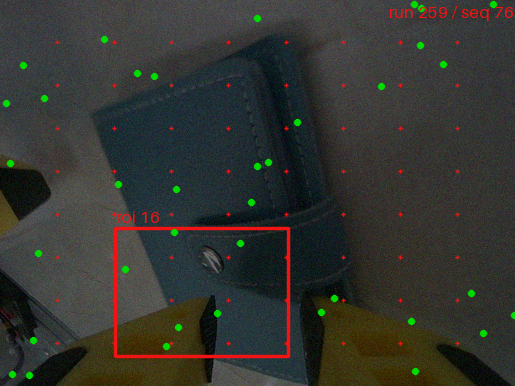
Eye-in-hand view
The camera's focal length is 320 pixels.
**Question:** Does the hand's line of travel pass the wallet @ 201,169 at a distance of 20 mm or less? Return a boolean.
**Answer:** false

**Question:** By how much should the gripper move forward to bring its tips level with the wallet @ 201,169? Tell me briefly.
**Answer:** About 16 mm, forward only.

